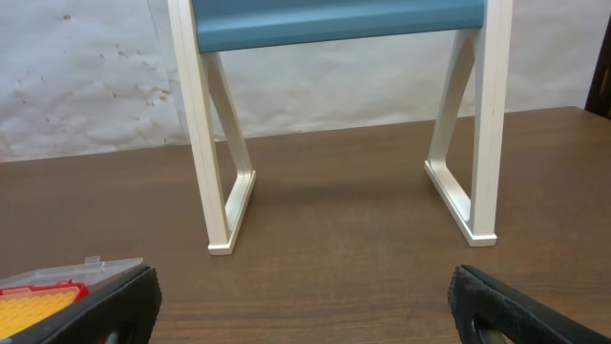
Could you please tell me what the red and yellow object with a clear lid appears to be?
It appears to be a small plastic box or rack, possibly one for holding pipette tips.
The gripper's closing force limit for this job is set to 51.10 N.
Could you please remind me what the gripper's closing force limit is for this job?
The gripper's closing force limit is 51.10 N.
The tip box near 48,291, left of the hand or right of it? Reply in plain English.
My answer: left.
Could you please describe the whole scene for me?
A brown wood-look surface holds a white-legged stand with a blue panel across its top, in front of a pale, wrinkled backdrop. Part of a red and yellow container with a clear lid is visible at the lower left. Dark gripper fingers reach in from the two lower sides.
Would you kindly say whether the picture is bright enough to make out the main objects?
Yes, the lighting is adequate and the main objects can be seen clearly.
